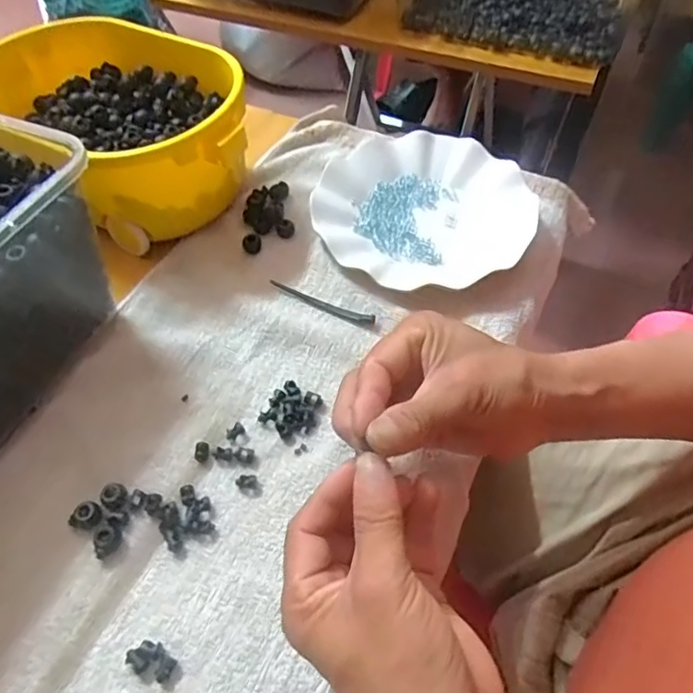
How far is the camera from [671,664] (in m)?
0.27

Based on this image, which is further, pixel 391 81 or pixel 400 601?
pixel 391 81

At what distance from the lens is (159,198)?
1.447 ft

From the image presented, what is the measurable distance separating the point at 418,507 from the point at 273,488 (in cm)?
10.9

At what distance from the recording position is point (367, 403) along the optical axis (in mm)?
291

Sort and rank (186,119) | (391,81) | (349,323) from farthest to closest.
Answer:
1. (391,81)
2. (186,119)
3. (349,323)

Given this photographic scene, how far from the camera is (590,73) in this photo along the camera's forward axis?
65.8 cm

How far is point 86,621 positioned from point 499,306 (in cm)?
33.8

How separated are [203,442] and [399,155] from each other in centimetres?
31.5

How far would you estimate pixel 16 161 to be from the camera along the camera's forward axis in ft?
1.17

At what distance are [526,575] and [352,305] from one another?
23.8cm

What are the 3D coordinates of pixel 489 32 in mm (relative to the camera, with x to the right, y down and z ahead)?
(169, -371, 683)

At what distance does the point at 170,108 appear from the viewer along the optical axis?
490 mm

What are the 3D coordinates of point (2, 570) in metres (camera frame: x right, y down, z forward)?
(-0.202, 0.132, 0.339)

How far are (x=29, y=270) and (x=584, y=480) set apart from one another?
39.2 centimetres

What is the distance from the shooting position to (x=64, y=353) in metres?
0.39

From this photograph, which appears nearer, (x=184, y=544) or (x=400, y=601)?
(x=400, y=601)

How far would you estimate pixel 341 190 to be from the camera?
0.51 metres

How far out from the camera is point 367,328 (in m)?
0.43

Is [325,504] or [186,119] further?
[186,119]

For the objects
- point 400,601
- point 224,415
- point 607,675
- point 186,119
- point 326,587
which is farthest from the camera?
point 186,119

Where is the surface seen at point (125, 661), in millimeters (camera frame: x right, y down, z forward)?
(-118, 168, 308)

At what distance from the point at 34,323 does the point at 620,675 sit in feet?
1.27
